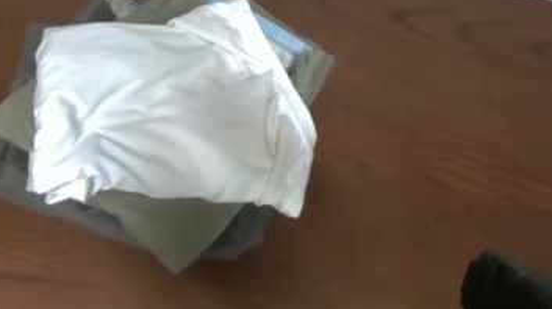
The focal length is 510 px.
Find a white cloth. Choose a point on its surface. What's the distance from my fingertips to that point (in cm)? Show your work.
Where the fingertips would meet: at (223, 278), depth ≈ 9.5 cm
White cloth: at (174, 119), depth ≈ 45.8 cm
Forward = object depth - fingertip depth = 45.8 - 9.5 = 36.3 cm
Right of the fingertips ≈ -4.8 cm
Down from the fingertips ≈ -1.6 cm
Distance = sqrt(forward^2 + right^2 + down^2) = sqrt(36.3^2 + (-4.8)^2 + (-1.6)^2) = 36.7 cm
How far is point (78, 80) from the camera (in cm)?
46.0
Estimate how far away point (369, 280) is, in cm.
50.4
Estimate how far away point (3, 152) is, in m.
0.496
